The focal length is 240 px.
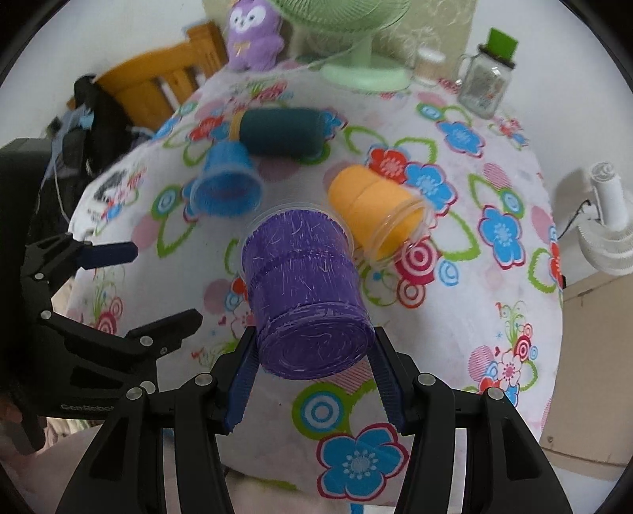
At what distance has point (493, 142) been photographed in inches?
11.28

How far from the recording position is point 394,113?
1.019 ft

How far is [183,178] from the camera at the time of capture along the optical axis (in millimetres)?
296

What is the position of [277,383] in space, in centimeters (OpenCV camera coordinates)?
(-3.4, 10.3, 20.4)

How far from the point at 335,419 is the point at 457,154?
363 mm

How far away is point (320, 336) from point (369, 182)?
0.496 ft

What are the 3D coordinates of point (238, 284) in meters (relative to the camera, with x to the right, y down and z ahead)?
(-0.077, 0.014, 0.237)

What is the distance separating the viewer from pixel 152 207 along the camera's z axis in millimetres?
285

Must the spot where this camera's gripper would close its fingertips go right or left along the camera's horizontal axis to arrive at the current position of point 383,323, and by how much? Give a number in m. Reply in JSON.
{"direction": "right", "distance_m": 0.062}

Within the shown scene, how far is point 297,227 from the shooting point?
11.9 centimetres

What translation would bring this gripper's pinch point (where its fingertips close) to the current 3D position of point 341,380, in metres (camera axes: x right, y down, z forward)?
(0.023, 0.062, 0.072)

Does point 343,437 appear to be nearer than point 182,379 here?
Yes

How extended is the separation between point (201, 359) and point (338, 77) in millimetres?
486

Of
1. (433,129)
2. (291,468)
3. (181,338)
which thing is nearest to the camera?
(181,338)

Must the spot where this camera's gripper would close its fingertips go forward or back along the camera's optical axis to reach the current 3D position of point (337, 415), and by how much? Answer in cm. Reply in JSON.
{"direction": "forward", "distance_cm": 6.1}

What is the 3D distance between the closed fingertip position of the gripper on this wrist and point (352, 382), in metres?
0.101

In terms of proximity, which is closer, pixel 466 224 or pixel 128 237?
pixel 466 224

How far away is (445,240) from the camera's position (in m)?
0.236

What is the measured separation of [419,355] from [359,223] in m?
0.133

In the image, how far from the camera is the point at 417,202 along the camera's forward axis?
0.175 meters

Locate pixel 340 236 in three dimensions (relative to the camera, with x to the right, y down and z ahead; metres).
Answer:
(0.014, -0.019, 0.130)

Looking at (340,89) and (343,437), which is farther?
(340,89)

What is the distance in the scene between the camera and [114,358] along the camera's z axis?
0.080m

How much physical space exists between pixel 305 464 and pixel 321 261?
7.82 inches

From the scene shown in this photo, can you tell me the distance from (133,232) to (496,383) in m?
0.489

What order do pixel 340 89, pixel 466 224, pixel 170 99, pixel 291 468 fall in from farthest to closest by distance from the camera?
pixel 170 99, pixel 340 89, pixel 466 224, pixel 291 468

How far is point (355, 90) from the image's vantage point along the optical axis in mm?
338
